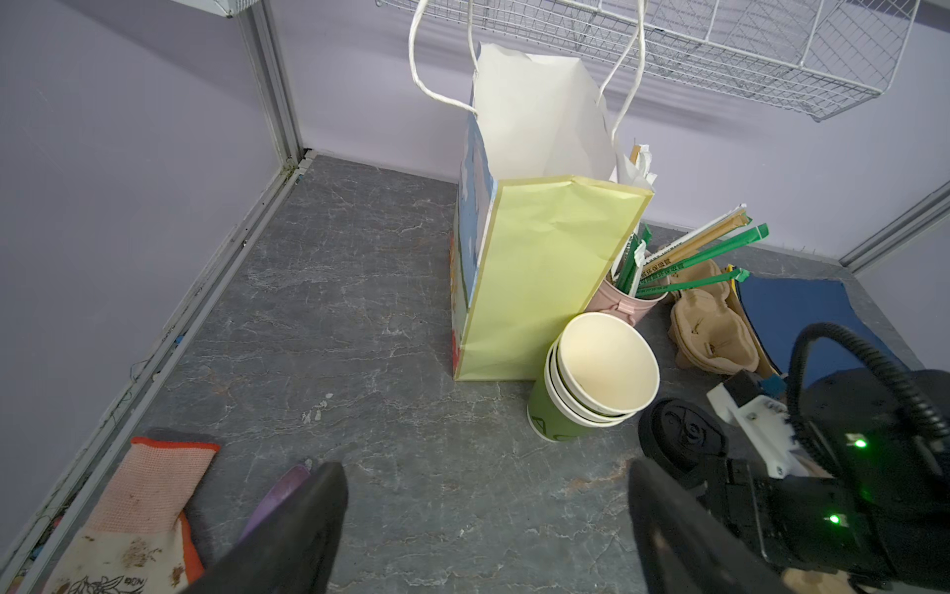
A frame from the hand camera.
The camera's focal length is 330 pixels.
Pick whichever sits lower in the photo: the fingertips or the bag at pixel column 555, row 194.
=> the fingertips
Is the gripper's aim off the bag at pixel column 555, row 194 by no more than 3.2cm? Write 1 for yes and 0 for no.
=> 0
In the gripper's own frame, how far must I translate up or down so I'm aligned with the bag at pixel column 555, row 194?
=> up 4.4cm
